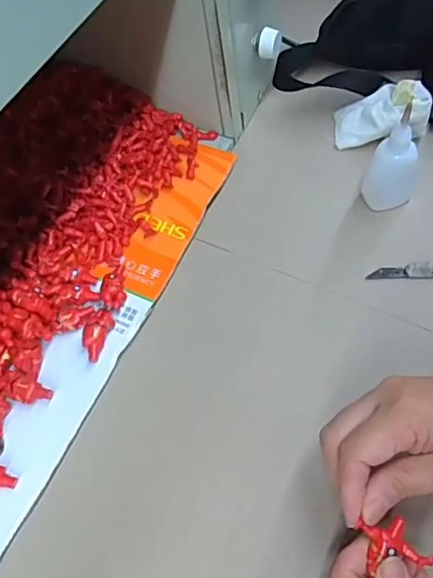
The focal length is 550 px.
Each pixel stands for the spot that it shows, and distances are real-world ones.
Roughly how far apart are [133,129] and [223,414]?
25.9 cm

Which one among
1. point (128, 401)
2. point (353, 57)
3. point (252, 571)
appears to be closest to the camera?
point (252, 571)

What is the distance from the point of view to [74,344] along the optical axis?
16.06 inches

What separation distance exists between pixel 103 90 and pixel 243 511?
367 millimetres

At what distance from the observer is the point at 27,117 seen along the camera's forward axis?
0.488m

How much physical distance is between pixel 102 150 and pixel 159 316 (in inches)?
6.21

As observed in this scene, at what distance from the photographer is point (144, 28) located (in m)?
0.435

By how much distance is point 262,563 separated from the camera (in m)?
0.352

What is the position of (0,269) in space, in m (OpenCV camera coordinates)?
(-0.163, -0.015, 0.426)

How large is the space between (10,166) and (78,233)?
0.270 feet

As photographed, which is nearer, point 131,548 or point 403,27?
point 131,548

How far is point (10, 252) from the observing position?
17.03 inches

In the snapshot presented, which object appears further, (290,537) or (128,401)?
(128,401)

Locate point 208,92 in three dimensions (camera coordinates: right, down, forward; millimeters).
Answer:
(-7, -171, 469)

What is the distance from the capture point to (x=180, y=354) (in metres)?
0.417

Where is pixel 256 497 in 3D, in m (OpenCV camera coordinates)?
(0.028, 0.140, 0.373)

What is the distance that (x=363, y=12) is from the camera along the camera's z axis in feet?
1.608

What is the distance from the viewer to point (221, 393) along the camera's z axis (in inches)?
16.04

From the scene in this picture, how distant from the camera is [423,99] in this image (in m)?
0.461

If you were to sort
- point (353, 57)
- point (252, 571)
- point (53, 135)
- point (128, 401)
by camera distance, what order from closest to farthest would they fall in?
point (252, 571)
point (128, 401)
point (53, 135)
point (353, 57)

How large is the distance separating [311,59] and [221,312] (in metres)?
0.291

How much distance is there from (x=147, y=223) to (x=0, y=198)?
11.9 centimetres
